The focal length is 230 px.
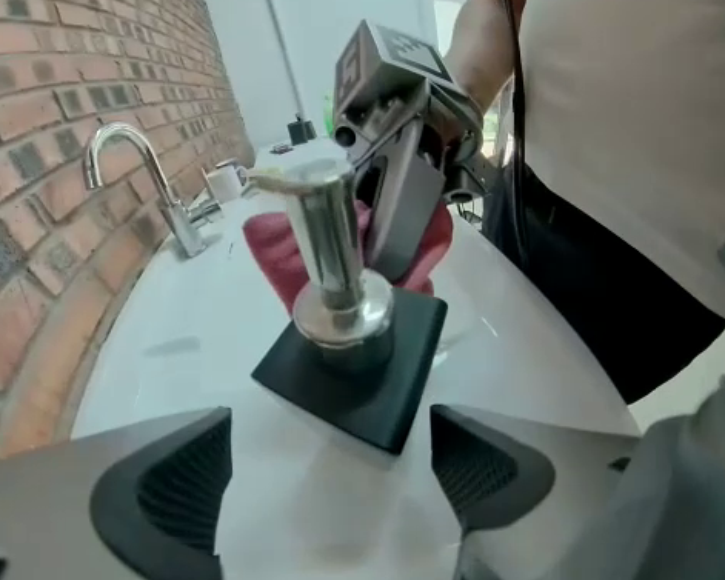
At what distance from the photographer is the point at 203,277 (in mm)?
334

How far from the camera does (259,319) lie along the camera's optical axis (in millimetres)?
281

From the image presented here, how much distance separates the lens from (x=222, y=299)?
0.995 ft

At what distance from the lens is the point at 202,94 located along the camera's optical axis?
633mm

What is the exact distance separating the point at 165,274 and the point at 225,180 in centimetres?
36.5

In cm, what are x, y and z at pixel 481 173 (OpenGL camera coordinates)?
(9.6, 9.3, -16.8)

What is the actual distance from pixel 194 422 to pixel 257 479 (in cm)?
15.5

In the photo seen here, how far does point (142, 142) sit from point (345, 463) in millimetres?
493

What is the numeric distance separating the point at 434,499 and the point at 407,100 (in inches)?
11.03

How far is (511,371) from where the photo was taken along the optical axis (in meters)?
0.200

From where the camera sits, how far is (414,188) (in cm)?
12.3

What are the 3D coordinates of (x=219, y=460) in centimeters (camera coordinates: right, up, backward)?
(-4.7, -5.9, -5.9)

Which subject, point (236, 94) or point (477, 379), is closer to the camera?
point (477, 379)

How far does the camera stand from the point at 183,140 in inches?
19.04

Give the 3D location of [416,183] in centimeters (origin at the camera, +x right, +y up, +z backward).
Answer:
(3.1, 5.9, -12.3)

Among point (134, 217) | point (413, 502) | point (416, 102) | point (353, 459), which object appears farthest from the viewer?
point (134, 217)

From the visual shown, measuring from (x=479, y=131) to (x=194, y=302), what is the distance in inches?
15.21

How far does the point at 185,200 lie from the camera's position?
1.544ft

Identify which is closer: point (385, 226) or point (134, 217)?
point (385, 226)

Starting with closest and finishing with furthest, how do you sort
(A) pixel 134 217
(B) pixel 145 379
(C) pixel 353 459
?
(C) pixel 353 459 → (B) pixel 145 379 → (A) pixel 134 217

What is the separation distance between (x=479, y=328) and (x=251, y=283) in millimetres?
314

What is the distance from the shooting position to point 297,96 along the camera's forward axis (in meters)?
1.289
